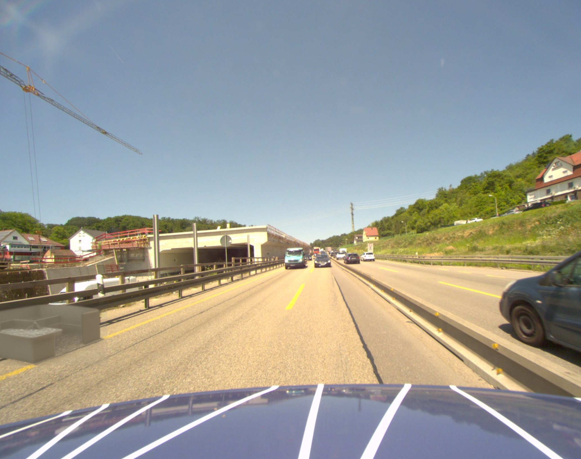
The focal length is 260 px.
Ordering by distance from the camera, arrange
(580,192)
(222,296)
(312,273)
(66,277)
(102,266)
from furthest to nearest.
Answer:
(580,192) → (102,266) → (66,277) → (312,273) → (222,296)

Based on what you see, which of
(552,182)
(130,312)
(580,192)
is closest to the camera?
(130,312)

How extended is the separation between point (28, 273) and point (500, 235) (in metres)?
60.3

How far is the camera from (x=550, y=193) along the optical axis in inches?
2106

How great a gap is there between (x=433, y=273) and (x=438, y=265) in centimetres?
691

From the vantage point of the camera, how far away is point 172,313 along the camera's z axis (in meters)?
8.32

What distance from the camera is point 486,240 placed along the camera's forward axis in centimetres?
3904

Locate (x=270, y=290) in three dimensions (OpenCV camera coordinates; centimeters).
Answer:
(-90, 290, 1215)

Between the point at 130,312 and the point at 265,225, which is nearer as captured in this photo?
the point at 130,312

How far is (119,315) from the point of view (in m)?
8.56

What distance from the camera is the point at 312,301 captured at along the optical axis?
339 inches

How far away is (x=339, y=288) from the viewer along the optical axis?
11.6 meters

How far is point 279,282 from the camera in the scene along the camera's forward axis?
15.4 metres

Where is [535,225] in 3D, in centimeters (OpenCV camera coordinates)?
(3524, -75, 3326)

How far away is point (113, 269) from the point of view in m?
40.8

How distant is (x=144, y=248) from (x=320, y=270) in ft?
108

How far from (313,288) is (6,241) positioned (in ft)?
376

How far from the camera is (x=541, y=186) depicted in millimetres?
55289

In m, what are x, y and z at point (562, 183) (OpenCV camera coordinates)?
(59.87, -10.35, 51.05)

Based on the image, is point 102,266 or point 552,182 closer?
point 102,266

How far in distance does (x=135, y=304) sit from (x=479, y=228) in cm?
5767

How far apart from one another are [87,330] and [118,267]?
41.0 metres

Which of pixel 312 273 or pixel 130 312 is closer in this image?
pixel 130 312
